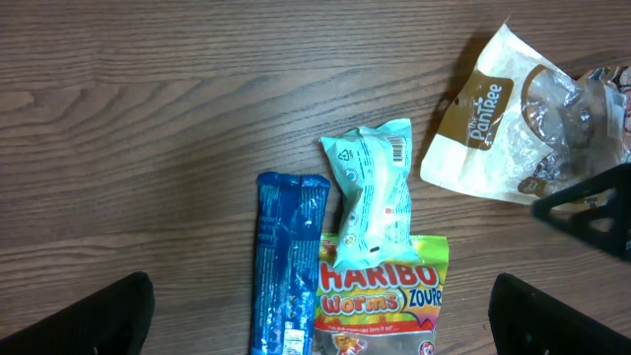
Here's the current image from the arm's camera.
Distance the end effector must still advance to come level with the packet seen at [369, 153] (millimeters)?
172 millimeters from the fingertips.
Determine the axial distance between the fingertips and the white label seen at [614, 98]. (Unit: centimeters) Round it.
Around 21 centimeters to go.
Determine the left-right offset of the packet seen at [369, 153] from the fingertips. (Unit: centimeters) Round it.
My estimate is 4 centimeters to the right.
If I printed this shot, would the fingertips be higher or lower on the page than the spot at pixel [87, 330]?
In the shot, the fingertips appear higher than the spot at pixel [87, 330].
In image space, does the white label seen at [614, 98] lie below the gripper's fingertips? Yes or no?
No.
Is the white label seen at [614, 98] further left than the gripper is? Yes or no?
no
